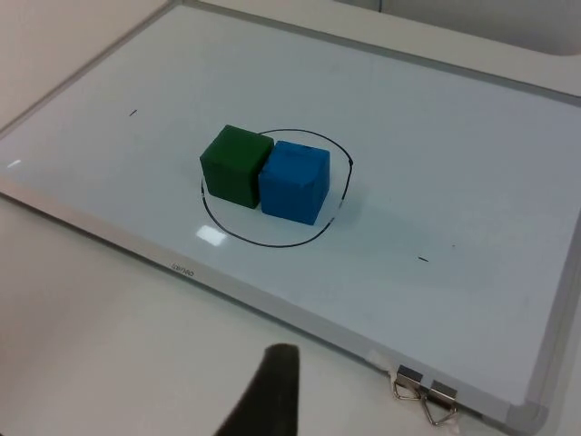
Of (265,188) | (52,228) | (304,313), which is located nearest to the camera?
(304,313)

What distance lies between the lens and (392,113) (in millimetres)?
591

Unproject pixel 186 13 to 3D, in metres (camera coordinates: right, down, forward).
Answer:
(-0.139, -0.298, 0.754)

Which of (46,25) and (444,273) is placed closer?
(444,273)

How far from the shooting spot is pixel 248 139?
502 mm

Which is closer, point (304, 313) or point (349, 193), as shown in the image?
point (304, 313)

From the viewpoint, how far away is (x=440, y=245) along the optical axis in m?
0.48

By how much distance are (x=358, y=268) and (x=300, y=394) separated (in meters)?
0.12

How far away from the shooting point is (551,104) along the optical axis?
58.6 centimetres

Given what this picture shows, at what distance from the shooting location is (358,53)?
66.6cm

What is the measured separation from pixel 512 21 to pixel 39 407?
677 millimetres

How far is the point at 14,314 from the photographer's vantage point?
460 mm

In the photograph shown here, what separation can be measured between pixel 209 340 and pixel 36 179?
26.9cm

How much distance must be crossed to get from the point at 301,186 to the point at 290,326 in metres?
0.12

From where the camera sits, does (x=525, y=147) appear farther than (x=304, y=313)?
Yes

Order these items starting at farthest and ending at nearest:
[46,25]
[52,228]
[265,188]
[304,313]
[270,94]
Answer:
[46,25] > [270,94] > [52,228] > [265,188] > [304,313]

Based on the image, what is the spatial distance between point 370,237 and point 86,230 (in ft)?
0.85

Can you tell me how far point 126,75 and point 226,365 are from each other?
411 millimetres

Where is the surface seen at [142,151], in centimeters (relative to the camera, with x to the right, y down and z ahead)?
(-15.4, -8.6, 57.9)

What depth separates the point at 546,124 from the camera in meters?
0.57

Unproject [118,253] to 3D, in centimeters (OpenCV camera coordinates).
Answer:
(-15.2, 1.8, 49.4)

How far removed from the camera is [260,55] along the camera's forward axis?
67.7 centimetres

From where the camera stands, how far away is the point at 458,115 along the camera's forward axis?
0.58 metres
